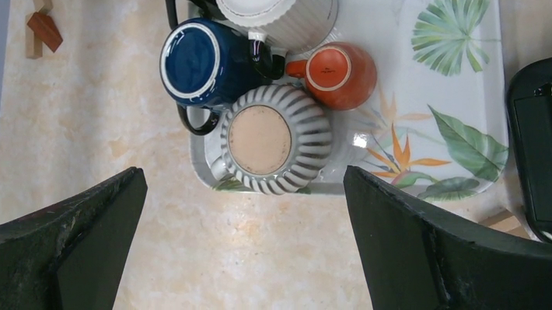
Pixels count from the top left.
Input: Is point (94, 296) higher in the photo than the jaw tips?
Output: No
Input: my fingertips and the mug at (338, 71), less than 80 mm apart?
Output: No
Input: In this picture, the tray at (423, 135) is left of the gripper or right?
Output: Right
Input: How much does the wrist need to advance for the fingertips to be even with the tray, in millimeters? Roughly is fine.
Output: 105 mm
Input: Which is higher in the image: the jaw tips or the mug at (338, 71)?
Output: The mug at (338, 71)
